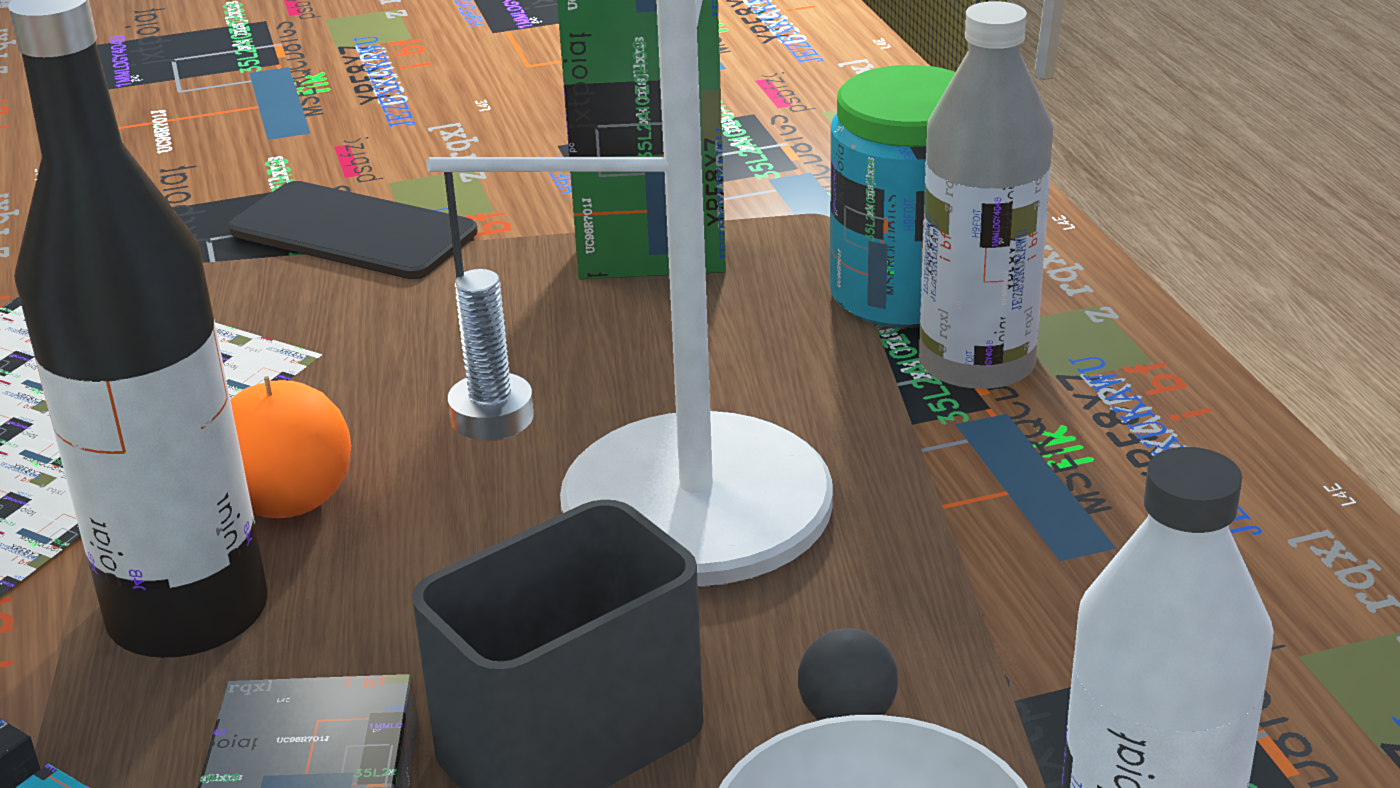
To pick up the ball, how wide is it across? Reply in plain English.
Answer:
The ball measures 1.6 inches across.
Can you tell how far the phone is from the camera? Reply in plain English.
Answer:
Along the camera's viewing axis, the phone is 47.4 inches out.
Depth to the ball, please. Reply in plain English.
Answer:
From where the picture was taken, the ball is about 31.3 inches away.
